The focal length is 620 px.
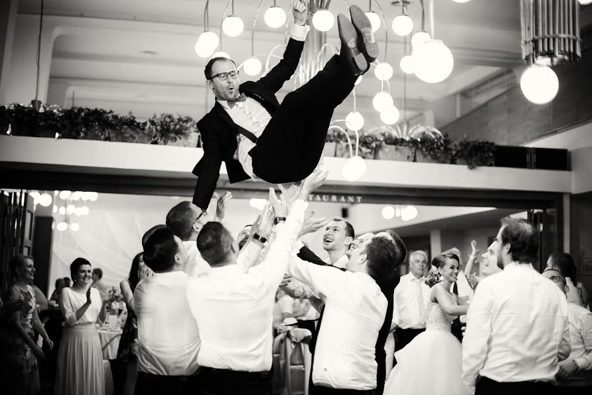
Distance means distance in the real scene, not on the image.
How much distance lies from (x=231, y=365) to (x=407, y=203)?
6.97m

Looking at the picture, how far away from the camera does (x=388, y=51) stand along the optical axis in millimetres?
10641

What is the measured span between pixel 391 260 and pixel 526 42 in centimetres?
129

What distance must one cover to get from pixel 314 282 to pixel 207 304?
0.75 metres

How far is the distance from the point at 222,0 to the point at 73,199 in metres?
3.73

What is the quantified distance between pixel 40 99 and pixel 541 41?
8.07 meters

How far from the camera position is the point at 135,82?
12438 millimetres

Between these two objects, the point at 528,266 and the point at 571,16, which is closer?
the point at 571,16

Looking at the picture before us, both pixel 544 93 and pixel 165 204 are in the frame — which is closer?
pixel 544 93

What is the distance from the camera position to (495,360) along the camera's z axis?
2963mm

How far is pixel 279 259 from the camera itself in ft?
8.68

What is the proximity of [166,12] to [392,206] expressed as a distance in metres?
4.58

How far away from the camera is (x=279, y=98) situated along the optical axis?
13.8 meters

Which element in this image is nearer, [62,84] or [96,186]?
[96,186]

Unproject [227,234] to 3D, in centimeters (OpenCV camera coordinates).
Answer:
(-29, 16, 265)

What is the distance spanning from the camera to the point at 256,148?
9.68ft

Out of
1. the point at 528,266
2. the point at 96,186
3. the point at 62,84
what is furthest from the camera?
the point at 62,84

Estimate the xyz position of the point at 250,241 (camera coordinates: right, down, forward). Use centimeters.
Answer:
(-22, 21, 298)

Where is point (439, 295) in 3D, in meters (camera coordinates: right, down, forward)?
(0.98, 0.68, 4.25)

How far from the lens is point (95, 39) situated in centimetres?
1024

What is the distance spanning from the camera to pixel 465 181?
9.07 metres

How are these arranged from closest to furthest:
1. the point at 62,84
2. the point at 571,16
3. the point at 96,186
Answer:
the point at 571,16
the point at 96,186
the point at 62,84

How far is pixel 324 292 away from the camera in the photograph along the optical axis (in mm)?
3197
